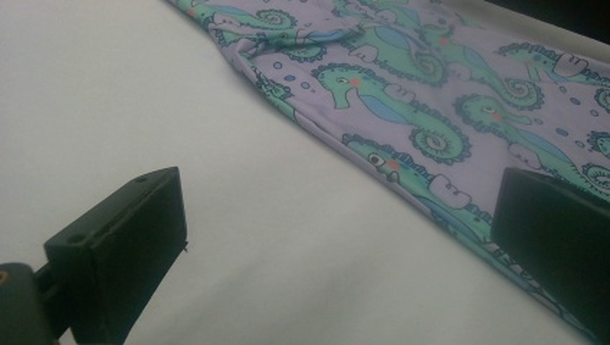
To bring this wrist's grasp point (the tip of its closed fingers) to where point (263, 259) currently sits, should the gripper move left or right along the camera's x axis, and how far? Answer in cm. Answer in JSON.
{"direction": "left", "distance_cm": 2.7}

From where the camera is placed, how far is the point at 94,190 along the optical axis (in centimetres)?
14.2

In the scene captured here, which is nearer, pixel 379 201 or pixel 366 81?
pixel 379 201

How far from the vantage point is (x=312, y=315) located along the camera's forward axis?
0.395 feet

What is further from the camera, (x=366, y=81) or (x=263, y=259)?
(x=366, y=81)

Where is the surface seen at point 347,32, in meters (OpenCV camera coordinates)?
(0.036, -0.120, 0.266)

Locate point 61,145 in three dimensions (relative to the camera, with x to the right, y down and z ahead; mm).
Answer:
(-122, -14, 155)

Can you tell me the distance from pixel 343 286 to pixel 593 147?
0.720 ft

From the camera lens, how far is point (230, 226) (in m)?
0.14

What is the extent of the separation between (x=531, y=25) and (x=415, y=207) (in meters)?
0.38

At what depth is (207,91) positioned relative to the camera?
20.2 centimetres

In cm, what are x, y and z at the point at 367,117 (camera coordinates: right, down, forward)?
(4.0, -3.6, 20.1)

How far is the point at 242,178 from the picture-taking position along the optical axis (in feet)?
0.52

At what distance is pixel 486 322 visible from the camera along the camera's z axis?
12.7 centimetres

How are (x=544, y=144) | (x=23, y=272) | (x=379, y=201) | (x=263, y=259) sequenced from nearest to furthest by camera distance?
1. (x=23, y=272)
2. (x=263, y=259)
3. (x=379, y=201)
4. (x=544, y=144)

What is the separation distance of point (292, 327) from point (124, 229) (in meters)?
0.08

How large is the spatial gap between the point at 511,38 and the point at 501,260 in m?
0.27

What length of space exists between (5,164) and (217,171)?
0.10m

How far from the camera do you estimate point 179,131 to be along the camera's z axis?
17.4cm

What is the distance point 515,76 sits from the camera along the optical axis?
0.874 ft

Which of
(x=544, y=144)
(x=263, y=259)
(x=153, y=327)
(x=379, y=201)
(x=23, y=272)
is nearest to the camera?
(x=23, y=272)

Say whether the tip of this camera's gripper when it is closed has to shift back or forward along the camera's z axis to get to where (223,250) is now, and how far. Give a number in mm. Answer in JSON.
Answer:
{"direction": "forward", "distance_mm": 21}

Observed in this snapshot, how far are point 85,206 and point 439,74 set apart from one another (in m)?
0.25

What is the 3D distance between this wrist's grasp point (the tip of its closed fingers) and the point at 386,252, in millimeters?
54

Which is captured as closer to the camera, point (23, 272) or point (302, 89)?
point (23, 272)

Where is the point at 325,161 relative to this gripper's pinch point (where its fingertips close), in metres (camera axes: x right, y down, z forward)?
(0.002, -0.008, 0.063)

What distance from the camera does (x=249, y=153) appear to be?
17.1 centimetres
